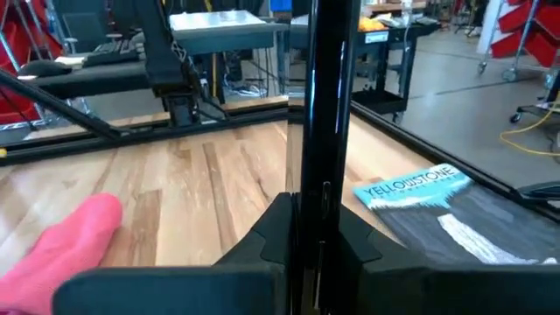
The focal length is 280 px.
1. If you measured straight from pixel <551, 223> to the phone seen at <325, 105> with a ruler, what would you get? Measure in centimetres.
38 cm.
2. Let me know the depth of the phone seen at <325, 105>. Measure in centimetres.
7 cm.
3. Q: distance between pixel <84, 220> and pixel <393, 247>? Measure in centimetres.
35 cm.
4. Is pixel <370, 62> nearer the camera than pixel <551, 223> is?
No.
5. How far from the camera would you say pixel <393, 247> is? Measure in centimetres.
7 cm.
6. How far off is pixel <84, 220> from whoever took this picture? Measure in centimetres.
31 cm.
